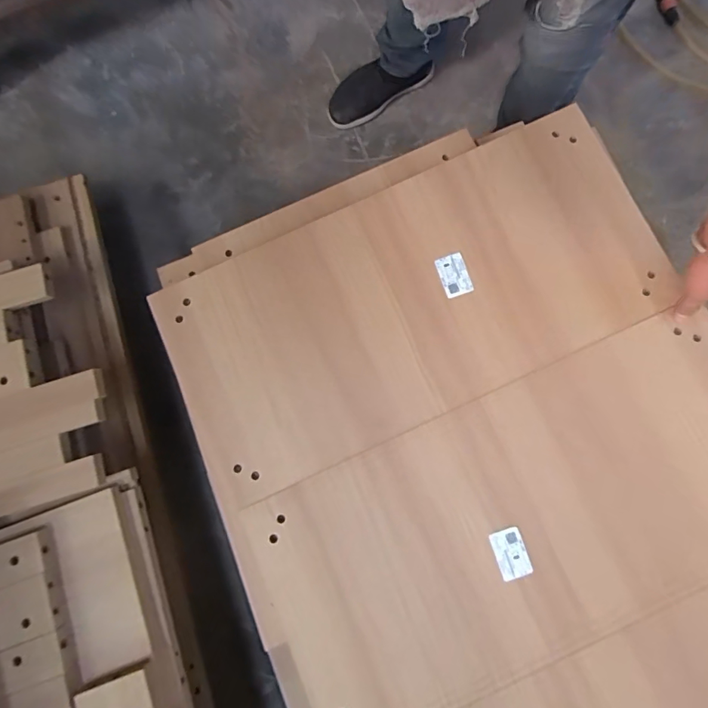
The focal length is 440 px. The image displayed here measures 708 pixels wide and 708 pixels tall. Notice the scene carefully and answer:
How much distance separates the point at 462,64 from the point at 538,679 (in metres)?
1.08

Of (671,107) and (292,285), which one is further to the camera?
(671,107)

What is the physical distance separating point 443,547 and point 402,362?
25.0 centimetres

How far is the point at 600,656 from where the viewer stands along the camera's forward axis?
581 millimetres

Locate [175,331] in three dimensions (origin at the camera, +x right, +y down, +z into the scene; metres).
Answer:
(-0.251, -0.036, 0.651)

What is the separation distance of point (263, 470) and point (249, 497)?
0.130 feet

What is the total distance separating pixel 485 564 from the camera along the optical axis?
0.60 m

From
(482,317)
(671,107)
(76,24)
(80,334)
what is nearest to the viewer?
(482,317)

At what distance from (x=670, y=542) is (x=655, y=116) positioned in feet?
2.69

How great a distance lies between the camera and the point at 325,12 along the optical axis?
0.94 meters

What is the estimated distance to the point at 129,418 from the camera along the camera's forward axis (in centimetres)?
71.9

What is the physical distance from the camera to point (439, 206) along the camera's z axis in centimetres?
62.6

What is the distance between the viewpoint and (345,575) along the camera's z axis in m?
0.62

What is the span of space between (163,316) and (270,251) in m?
0.18

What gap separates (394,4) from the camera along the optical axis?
0.73 metres

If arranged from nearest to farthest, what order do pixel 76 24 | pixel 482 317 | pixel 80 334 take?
pixel 482 317
pixel 80 334
pixel 76 24

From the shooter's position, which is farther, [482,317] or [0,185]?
[0,185]

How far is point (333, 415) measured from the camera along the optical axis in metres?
0.64

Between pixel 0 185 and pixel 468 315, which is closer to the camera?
pixel 468 315

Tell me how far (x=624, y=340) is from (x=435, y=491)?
335 millimetres

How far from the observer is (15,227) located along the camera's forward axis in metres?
0.73

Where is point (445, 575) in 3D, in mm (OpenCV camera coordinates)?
(123, 288, 613)

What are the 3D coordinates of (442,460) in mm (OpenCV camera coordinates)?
(124, 144, 625)
